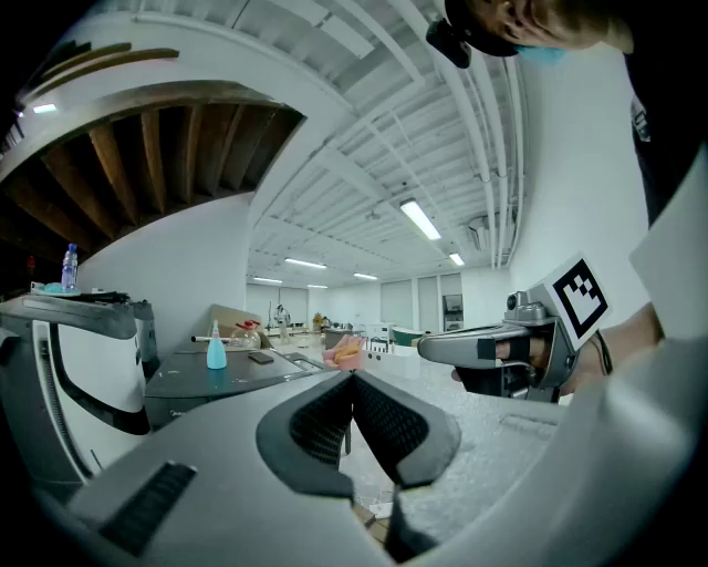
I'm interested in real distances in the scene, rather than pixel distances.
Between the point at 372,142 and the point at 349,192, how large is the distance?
841 millimetres

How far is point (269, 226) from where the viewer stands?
8.931 ft

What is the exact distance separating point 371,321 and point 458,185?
4992 millimetres

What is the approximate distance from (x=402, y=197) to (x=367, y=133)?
1015 millimetres

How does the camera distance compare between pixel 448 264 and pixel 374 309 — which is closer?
pixel 448 264

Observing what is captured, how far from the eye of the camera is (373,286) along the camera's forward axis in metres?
6.156

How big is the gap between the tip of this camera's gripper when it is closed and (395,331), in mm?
5944

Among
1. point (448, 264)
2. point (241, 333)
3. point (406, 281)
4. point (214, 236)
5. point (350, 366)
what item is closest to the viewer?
point (241, 333)

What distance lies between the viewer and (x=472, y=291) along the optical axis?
15.182 feet

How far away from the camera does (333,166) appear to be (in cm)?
140.3

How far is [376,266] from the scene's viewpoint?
5637 mm

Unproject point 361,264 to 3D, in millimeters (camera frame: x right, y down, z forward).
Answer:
(302, -704, 5495)

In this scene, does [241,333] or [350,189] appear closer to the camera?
[241,333]

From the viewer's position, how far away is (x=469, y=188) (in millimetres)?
1825

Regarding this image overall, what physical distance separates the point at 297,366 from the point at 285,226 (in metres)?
2.876

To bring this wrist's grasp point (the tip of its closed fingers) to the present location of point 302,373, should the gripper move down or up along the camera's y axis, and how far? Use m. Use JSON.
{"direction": "down", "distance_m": 0.318}

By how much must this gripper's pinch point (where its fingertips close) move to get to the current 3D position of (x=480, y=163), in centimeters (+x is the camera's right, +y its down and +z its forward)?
(110.2, -110.7, 91.0)

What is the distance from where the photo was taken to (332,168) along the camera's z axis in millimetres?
1437

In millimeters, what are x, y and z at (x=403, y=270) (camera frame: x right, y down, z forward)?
(1680, -472, 5285)

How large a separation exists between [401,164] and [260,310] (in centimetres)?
706.4

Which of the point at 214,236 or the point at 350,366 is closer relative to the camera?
the point at 214,236

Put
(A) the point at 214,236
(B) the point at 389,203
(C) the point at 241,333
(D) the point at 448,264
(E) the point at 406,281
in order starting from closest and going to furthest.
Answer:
1. (C) the point at 241,333
2. (A) the point at 214,236
3. (B) the point at 389,203
4. (D) the point at 448,264
5. (E) the point at 406,281

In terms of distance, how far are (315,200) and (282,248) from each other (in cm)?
243.7

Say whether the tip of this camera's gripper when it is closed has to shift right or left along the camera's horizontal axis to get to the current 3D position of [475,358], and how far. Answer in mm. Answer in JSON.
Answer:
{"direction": "right", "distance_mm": 88}

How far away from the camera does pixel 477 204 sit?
2100 millimetres

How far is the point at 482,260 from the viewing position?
171.47 inches

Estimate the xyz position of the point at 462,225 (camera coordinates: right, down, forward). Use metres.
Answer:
(2.156, -1.165, 2.766)
